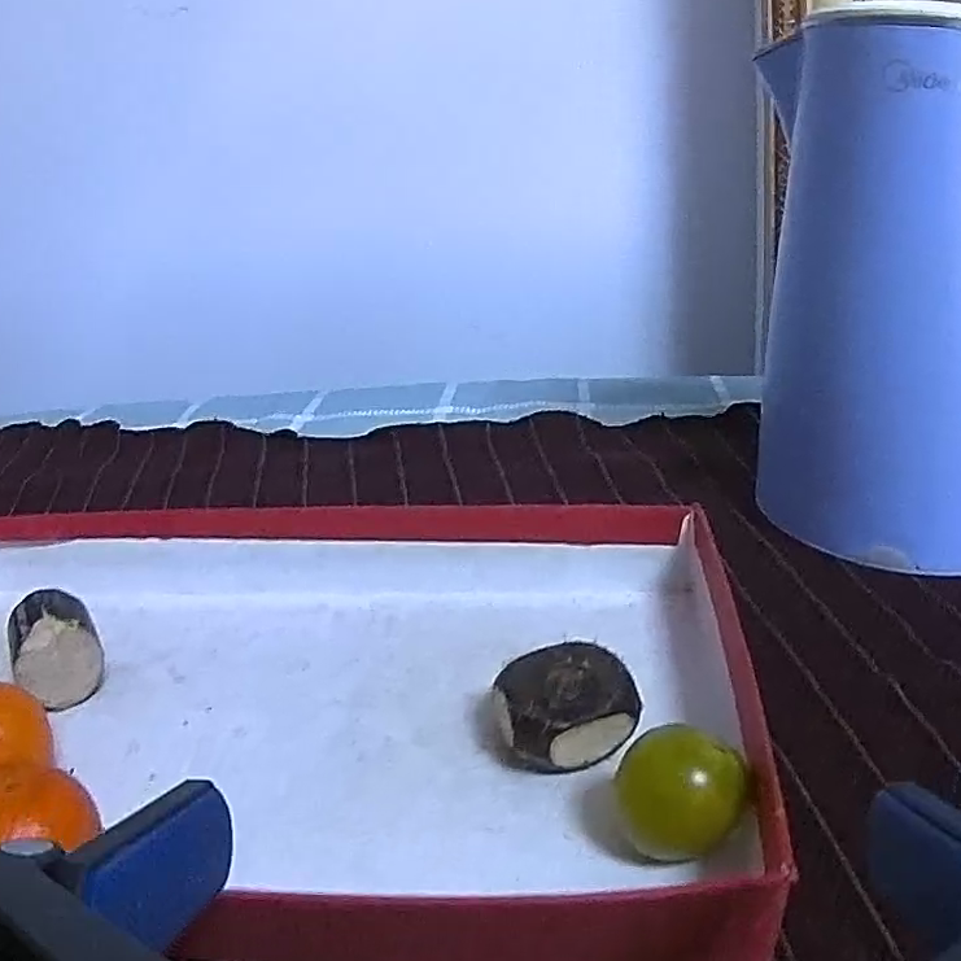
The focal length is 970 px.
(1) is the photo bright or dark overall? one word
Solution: bright
(2) Not the length, the width: how wide is the green fruit @ x=681, y=791 in millimeters?
Solution: 33
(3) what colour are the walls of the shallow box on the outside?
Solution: red
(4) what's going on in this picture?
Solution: a gripper is over a shallow box holding a few pieces of produce, with a kettle or jug standing on the striped cloth next to it.
